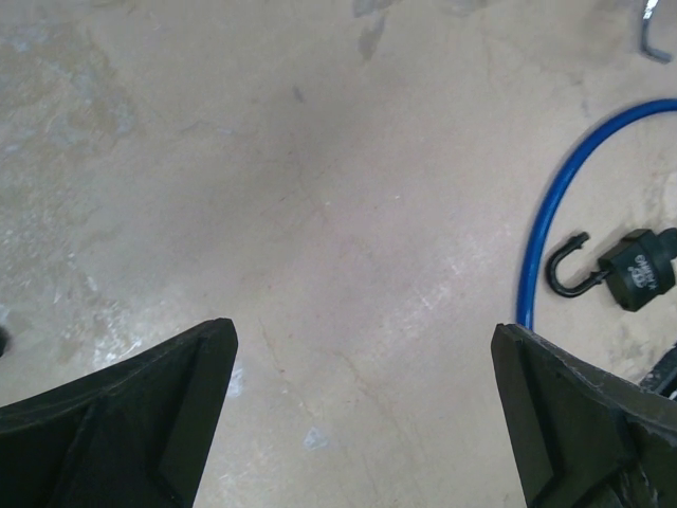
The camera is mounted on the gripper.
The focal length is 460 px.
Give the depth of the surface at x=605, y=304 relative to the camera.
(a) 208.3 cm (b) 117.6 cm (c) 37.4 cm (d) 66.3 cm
(c) 37.4 cm
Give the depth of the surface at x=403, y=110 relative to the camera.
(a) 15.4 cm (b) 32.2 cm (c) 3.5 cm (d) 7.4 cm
(b) 32.2 cm
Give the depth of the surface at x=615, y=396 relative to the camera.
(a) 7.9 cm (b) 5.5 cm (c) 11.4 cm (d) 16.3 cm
(a) 7.9 cm
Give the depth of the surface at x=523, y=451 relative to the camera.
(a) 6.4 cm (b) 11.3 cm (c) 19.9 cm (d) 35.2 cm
(b) 11.3 cm
